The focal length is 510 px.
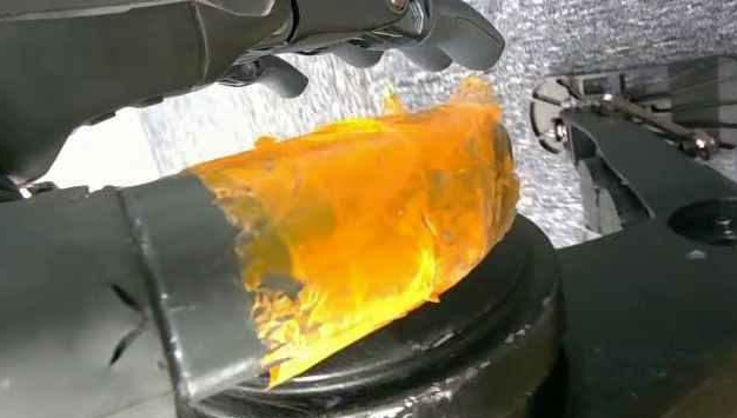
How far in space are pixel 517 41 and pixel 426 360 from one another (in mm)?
574

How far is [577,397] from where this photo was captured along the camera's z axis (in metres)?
0.135

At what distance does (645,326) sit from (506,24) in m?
0.520

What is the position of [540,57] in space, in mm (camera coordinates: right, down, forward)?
(204, -180, 594)

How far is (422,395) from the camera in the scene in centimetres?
10.1

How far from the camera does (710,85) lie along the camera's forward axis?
485mm

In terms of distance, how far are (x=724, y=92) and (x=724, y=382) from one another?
44.3cm

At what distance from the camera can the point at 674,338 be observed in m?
0.152

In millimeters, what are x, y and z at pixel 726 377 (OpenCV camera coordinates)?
(102, 48, 146)

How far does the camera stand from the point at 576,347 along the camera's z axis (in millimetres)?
153

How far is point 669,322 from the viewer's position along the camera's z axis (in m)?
0.159

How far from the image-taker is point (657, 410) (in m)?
0.134

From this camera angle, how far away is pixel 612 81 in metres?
0.536

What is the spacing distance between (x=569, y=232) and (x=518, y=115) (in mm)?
169

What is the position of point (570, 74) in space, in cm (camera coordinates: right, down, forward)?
(23.4, -15.6, 58.1)

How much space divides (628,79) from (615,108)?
0.064m

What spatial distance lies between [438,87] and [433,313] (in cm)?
60.6

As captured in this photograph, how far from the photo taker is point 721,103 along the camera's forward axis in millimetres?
485
